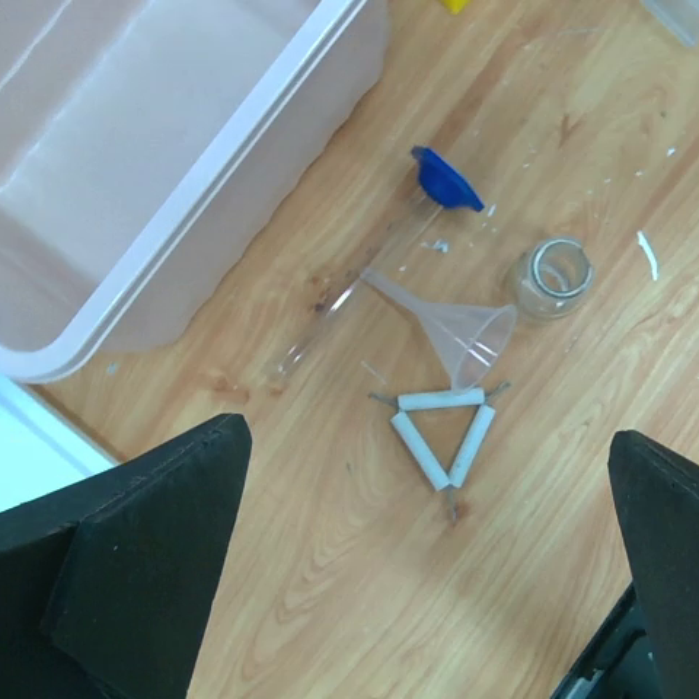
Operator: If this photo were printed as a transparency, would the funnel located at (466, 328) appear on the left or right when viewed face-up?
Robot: right
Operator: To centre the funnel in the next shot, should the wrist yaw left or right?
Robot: right
